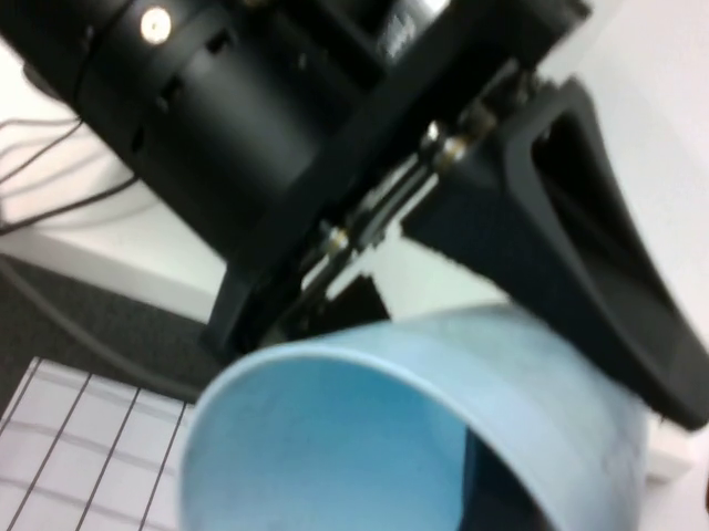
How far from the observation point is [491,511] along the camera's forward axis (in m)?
0.08

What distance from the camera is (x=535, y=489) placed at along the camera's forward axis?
0.281 feet

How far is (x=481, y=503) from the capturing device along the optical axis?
0.273ft
